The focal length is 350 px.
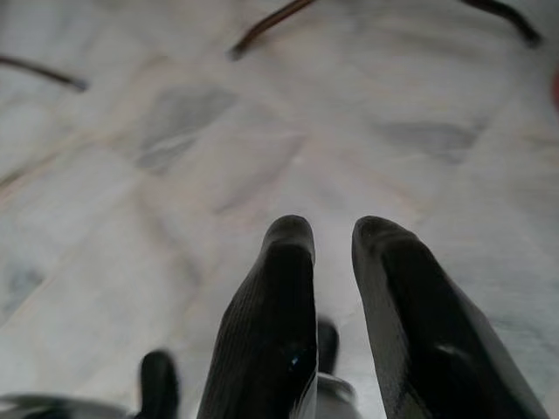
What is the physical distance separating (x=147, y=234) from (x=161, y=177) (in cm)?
12.7

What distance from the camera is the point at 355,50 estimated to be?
0.801 meters

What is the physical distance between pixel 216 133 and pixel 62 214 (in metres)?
0.386

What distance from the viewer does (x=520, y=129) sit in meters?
0.782

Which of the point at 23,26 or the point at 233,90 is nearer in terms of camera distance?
the point at 233,90

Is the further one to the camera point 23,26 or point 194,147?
point 23,26

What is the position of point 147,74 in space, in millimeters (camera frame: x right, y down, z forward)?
(-311, -315, 833)

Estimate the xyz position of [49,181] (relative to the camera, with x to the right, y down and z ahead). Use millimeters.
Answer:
(-524, -61, 806)

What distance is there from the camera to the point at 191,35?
2.772 feet

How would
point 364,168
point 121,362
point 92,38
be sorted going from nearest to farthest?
point 121,362
point 364,168
point 92,38

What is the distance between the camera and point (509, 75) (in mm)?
794

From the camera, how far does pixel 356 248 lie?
0.098 m

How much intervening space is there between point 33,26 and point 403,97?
948mm

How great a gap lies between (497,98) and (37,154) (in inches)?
41.64

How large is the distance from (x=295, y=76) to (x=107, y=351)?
0.683 metres

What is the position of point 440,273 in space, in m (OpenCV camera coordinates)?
(0.033, 0.014, 0.073)

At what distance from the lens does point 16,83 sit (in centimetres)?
87.7

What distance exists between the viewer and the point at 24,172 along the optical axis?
818 millimetres

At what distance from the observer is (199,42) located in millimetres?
837

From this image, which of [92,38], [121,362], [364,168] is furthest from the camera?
[92,38]

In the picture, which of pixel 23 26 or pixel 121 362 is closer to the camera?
pixel 121 362

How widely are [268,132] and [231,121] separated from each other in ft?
0.283

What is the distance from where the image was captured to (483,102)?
78.5cm
